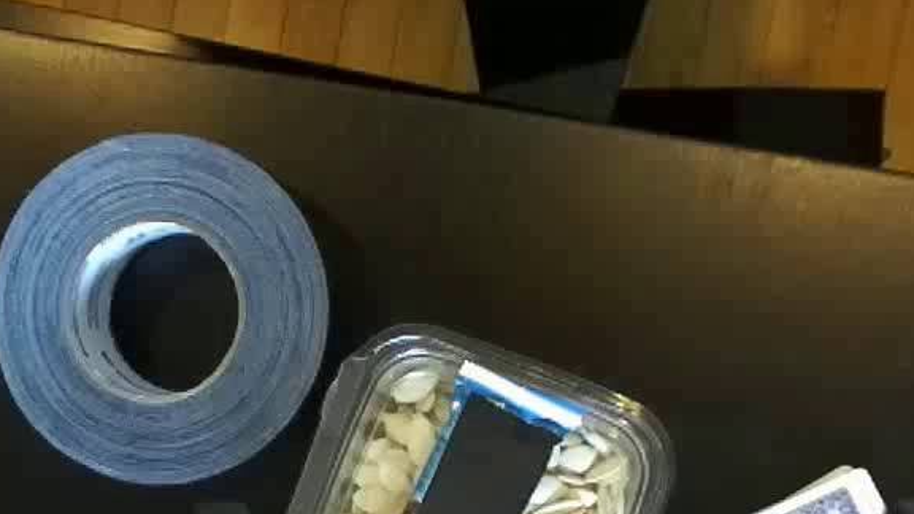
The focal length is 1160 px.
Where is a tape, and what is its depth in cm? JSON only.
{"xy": [153, 186], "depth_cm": 51.3}
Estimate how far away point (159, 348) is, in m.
0.566
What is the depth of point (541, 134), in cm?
52.9
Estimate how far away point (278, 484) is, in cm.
56.0
